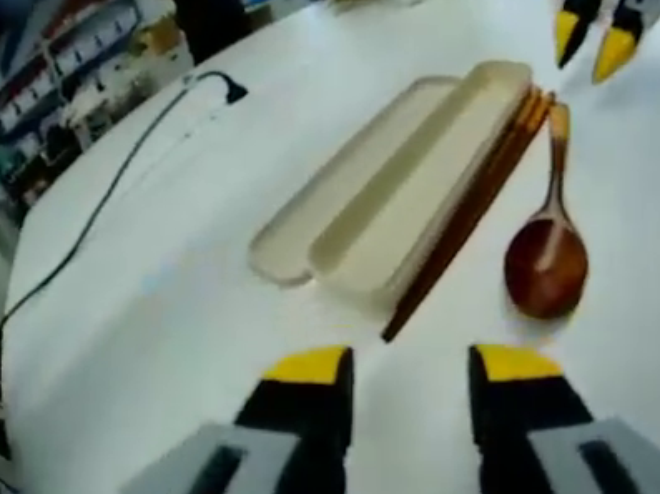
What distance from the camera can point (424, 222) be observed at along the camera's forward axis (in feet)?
0.621

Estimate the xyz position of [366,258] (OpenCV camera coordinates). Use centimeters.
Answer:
(1.9, 0.6, 18.7)

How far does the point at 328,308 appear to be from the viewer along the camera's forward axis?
18.0 cm

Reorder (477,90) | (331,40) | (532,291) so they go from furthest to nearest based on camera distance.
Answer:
(331,40) > (477,90) > (532,291)

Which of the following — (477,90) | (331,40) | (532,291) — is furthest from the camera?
(331,40)

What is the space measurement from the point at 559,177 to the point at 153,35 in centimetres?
291.8

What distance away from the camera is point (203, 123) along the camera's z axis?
0.461 metres

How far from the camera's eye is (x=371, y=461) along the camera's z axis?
0.122 meters

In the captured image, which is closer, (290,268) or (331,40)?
(290,268)

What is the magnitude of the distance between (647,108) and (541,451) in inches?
11.17

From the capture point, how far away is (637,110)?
0.178m

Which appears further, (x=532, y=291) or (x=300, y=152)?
(x=300, y=152)

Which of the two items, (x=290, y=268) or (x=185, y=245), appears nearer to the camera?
(x=290, y=268)

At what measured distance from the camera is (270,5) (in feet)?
7.871

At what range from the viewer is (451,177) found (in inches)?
8.04

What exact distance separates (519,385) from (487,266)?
8.8 centimetres

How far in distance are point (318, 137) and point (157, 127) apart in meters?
0.425

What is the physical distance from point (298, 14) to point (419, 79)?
0.919 m

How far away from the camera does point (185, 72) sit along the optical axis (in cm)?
239.0

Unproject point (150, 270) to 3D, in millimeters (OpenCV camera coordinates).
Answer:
(-152, 24, 265)

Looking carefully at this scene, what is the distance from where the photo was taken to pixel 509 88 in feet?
0.814

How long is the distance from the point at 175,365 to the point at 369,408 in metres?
0.124

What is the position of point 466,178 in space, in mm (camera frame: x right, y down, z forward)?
(73, -36, 176)
